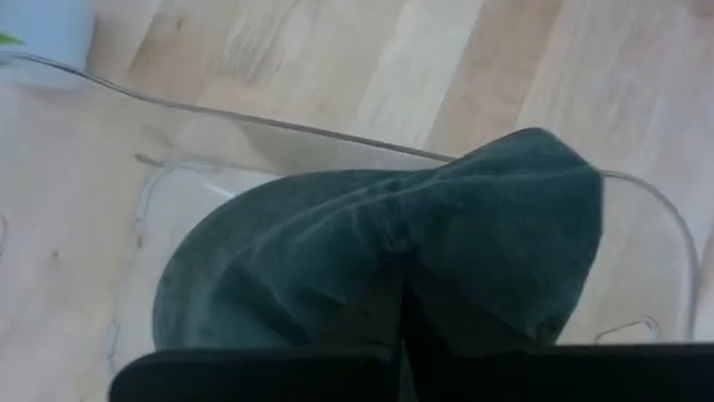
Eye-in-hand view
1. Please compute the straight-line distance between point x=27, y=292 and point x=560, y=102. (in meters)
0.342 metres
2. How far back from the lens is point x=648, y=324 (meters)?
0.217 metres
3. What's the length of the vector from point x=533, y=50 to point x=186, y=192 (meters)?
0.234 metres
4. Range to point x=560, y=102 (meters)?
0.227 metres
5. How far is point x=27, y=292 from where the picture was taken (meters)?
0.208 metres
